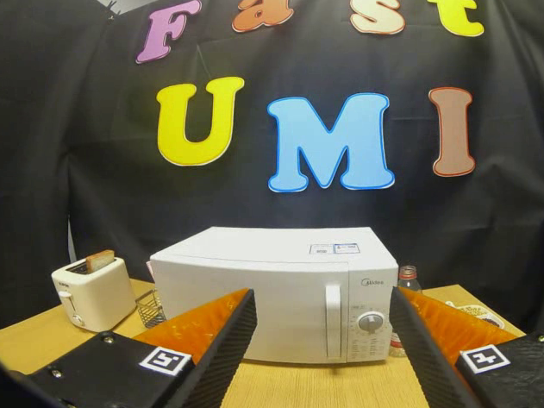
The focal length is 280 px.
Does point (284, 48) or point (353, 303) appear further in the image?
point (284, 48)

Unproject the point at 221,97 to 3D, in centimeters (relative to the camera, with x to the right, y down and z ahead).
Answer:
(-16.9, -37.1, 81.9)

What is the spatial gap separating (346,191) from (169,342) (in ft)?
2.294

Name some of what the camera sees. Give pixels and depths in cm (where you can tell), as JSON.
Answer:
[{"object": "dish", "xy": [476, 310]}, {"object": "white toaster", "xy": [91, 293]}, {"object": "white microwave", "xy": [278, 291], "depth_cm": 39.0}, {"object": "small wire basket", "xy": [150, 308]}, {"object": "wooden table", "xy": [311, 403]}, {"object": "bottle", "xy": [407, 279], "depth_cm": 39.1}]

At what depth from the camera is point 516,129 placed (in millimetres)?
579

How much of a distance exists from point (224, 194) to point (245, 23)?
0.679 m

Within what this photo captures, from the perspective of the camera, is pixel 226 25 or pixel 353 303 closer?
pixel 353 303

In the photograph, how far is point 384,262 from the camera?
36.6 centimetres

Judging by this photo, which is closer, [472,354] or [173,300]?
[472,354]

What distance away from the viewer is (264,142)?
0.798 m

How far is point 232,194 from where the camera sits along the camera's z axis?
2.720 ft

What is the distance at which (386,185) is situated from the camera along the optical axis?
71.4 cm

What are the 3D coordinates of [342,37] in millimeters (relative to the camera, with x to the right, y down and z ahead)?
(194, -588, 710)

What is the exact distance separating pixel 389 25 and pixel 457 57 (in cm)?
25.3

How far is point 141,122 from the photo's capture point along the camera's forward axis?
2.868 ft

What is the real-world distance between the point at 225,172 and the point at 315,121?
0.312 m

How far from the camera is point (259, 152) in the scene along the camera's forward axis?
2.635 ft

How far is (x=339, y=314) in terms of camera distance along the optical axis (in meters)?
0.367
